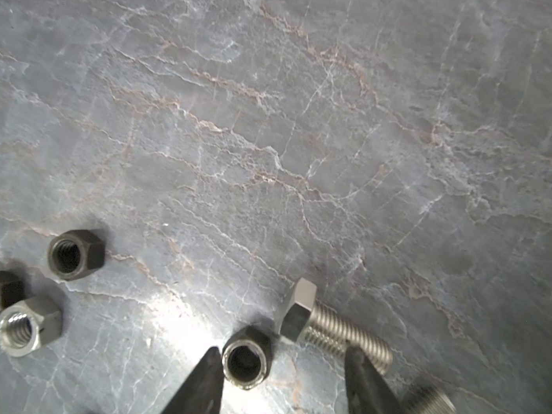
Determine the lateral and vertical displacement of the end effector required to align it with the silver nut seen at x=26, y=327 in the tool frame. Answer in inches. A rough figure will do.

Go 5 in to the left and 1 in down.

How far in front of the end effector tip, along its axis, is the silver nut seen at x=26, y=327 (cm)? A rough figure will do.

4 cm forward.

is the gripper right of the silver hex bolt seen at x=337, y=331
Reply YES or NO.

NO

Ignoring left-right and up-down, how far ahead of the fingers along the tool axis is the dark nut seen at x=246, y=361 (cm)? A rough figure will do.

I'd say 2 cm.

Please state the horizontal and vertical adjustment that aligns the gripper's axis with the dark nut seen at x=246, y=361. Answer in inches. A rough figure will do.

The sideways and vertical offset from the gripper's axis to the dark nut seen at x=246, y=361 is 1 in to the left and 1 in down.

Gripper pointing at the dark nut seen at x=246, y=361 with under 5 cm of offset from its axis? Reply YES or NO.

YES

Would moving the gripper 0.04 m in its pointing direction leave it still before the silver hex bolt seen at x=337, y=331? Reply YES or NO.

NO

